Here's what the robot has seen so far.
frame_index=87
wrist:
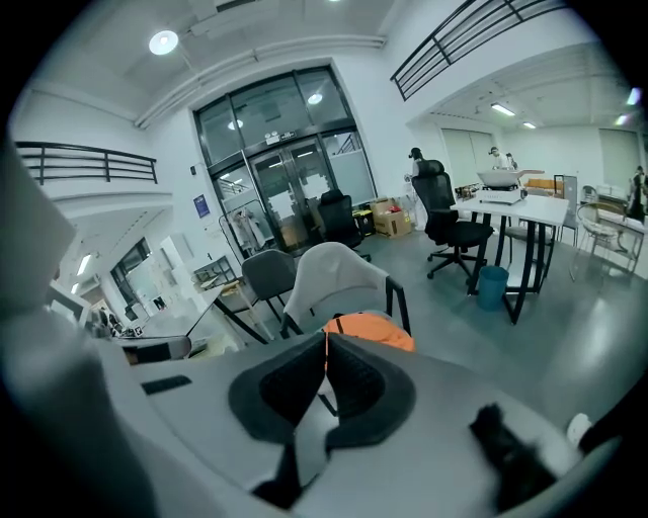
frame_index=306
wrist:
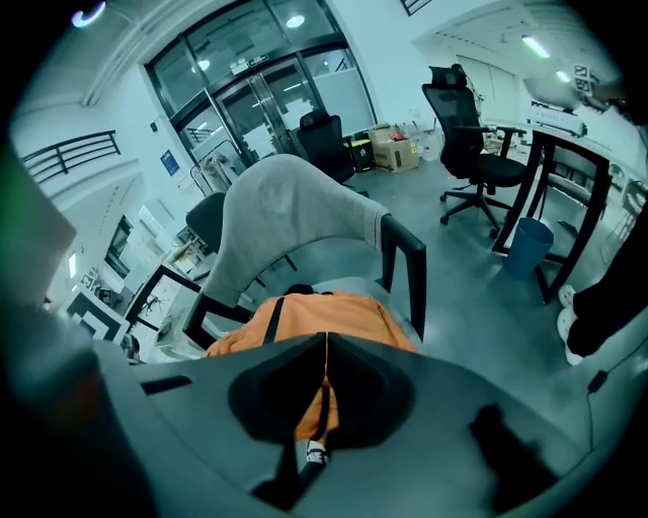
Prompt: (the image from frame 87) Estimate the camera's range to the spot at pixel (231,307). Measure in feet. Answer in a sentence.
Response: Measured from the camera, the spot at pixel (231,307) is 4.3 feet away.

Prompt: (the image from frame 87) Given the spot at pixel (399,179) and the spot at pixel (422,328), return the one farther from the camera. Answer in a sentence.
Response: Ranking the spot at pixel (399,179) and the spot at pixel (422,328) by depth, the farther comes out as the spot at pixel (399,179).

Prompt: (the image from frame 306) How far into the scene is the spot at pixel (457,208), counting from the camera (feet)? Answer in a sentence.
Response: The distance between the lens and the spot at pixel (457,208) is 3.0 feet.

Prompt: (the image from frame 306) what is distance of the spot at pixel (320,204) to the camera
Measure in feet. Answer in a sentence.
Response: The spot at pixel (320,204) is at a depth of 1.2 feet.

